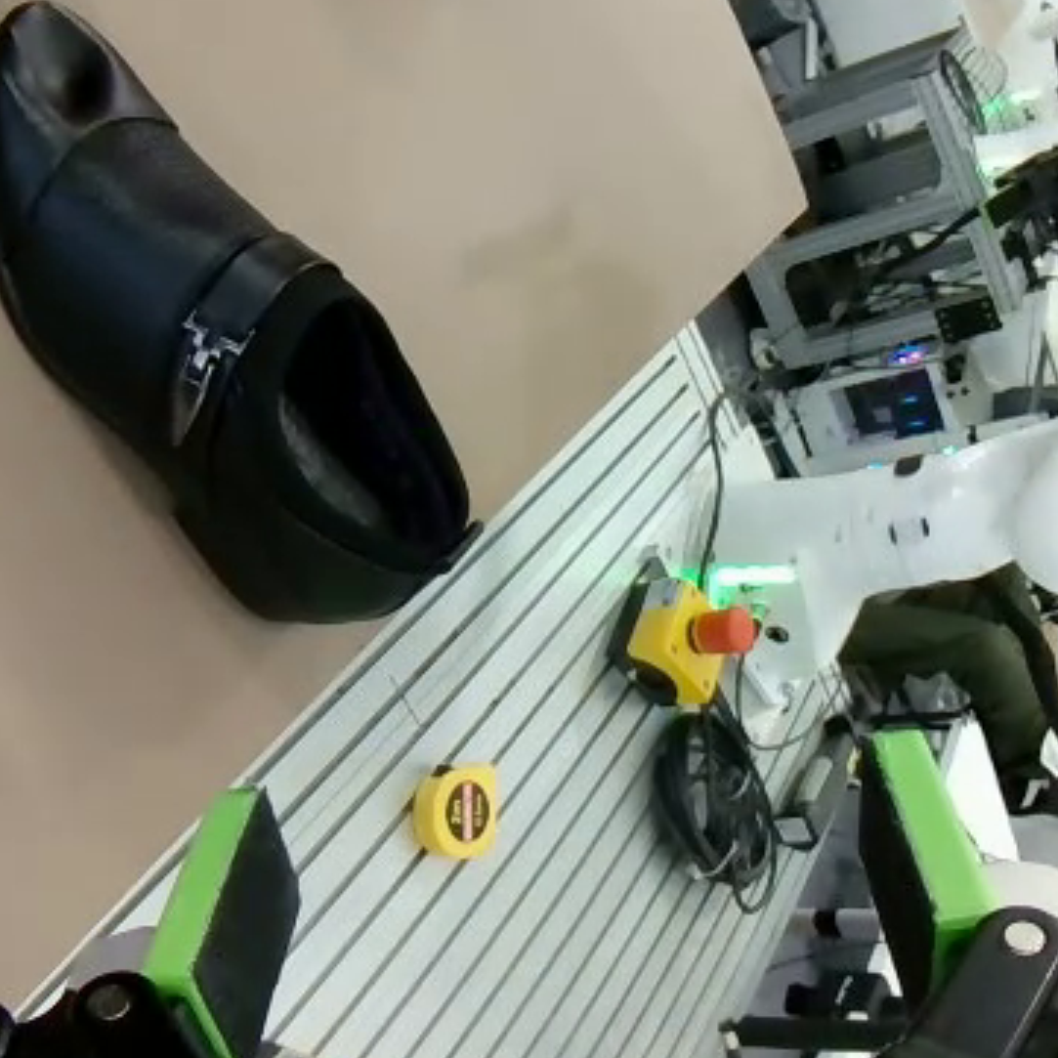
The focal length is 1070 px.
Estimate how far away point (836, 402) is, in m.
3.09
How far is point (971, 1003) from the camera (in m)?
0.09
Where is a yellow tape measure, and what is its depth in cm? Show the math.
Position in the image: (458, 804)
Edge pixels: (454, 766), (454, 860)
Apparent size = 860 - 766 = 94 px
True size ≈ 6.1 cm
Depth = focal length × true size / apparent size = 1070 × 6.1 / 94 = 69.4 cm
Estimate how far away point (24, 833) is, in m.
0.33
